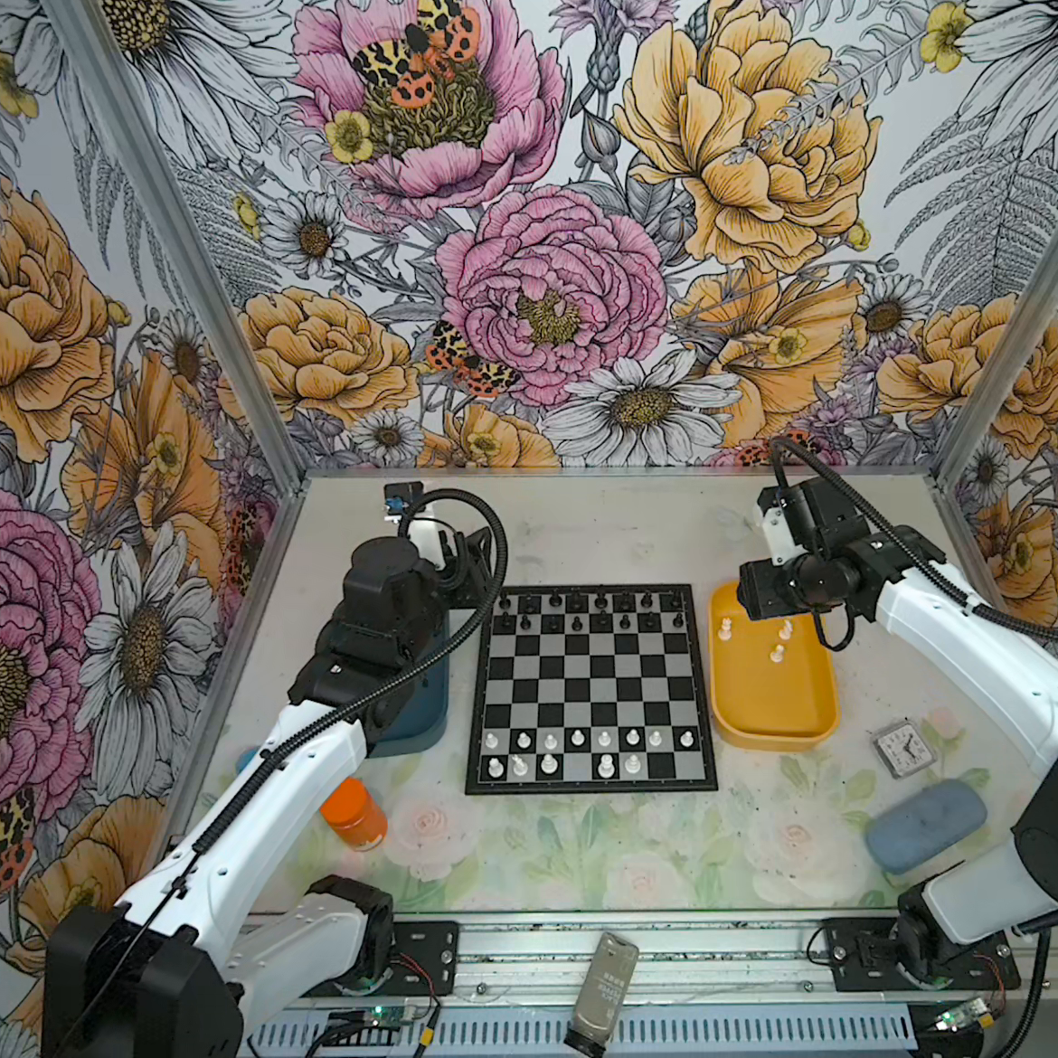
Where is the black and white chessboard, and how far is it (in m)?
(609, 694), 0.936 m
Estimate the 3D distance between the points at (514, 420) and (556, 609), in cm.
36.1
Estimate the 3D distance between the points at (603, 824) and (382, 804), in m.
0.28
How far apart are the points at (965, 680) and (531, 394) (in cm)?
80.7
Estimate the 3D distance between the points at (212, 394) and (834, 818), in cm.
105.3
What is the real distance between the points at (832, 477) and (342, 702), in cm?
44.7
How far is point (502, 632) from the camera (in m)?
1.00
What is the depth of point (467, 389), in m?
1.14
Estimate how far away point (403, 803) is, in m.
0.87
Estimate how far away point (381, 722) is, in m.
0.57
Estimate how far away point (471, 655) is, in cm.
99.1
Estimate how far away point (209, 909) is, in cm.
41.6
